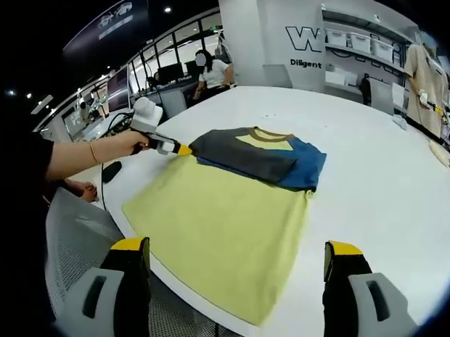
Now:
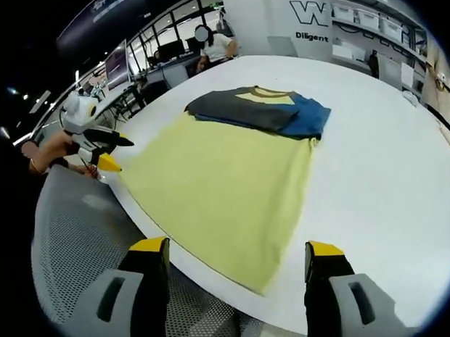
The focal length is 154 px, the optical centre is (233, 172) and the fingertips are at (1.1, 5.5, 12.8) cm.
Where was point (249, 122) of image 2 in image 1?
[249, 171]
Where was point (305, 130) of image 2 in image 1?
[301, 182]
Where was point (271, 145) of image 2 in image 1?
[270, 198]
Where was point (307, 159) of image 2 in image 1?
[302, 213]
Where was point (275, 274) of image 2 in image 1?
[271, 311]
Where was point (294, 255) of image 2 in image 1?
[288, 296]
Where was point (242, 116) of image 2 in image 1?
[242, 163]
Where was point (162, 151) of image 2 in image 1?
[164, 192]
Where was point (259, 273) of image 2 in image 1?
[256, 309]
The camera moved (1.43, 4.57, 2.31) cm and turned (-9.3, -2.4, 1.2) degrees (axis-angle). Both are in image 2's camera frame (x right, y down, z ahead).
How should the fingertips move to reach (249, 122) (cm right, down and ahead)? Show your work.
In image 1: (249, 171)
Lens distortion: too large to triangulate
Estimated depth ≈ 29.2 cm
Right of the camera ≈ 3.1 cm
Down from the camera ≈ -9.8 cm
From the fingertips = (right, down, depth) - fingertips = (3.1, -9.8, 29.2) - (1.1, 5.5, 12.8) = (2.0, -15.3, 16.4) cm
Between the fingers? no
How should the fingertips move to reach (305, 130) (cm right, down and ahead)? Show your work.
In image 1: (301, 182)
Lens distortion: too large to triangulate
Estimated depth ≈ 24.7 cm
Right of the camera ≈ 12.9 cm
Down from the camera ≈ -7.4 cm
From the fingertips = (right, down, depth) - fingertips = (12.9, -7.4, 24.7) - (1.1, 5.5, 12.8) = (11.8, -12.9, 11.9) cm
Between the fingers? no
